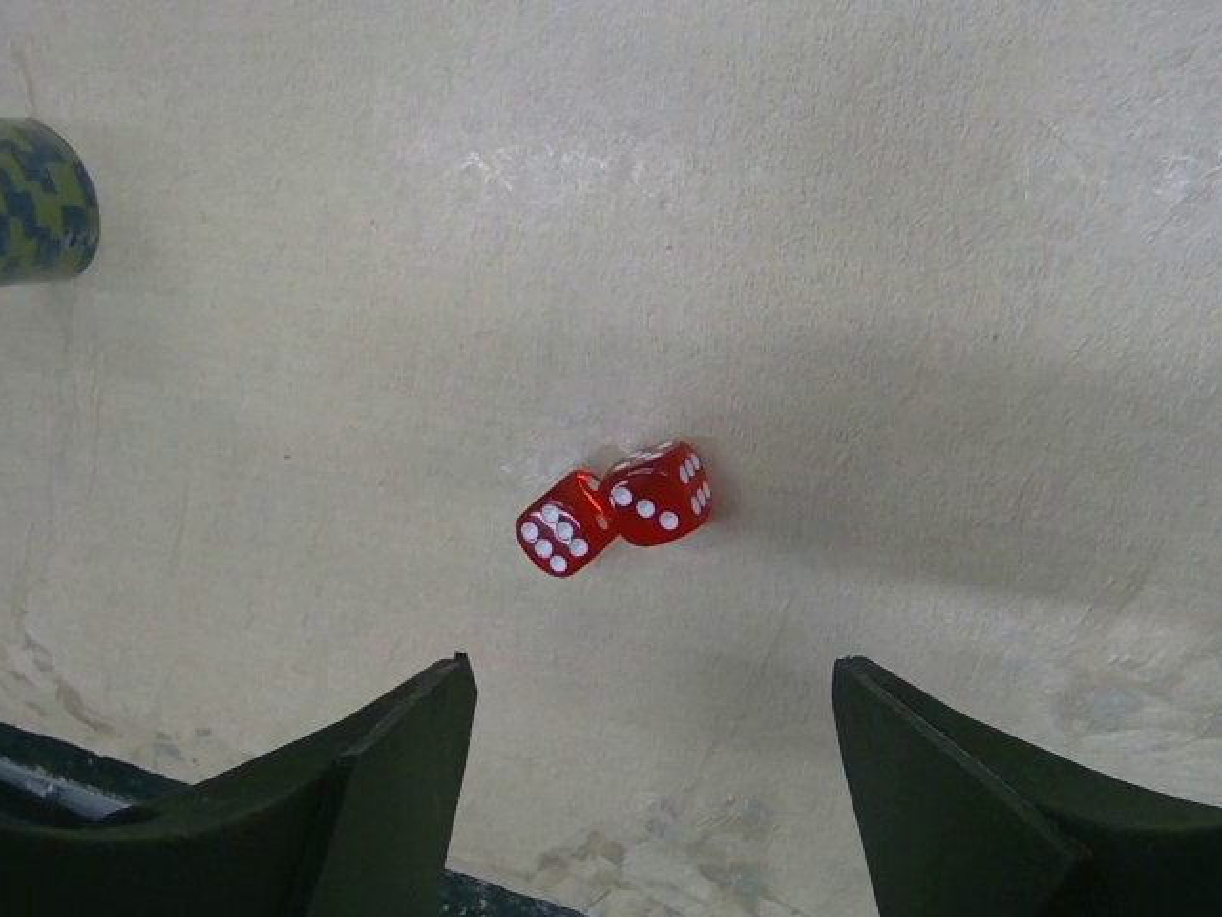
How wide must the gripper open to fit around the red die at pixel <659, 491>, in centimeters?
2.1 centimeters

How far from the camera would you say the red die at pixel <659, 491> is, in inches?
I'd estimate 6.6 inches.

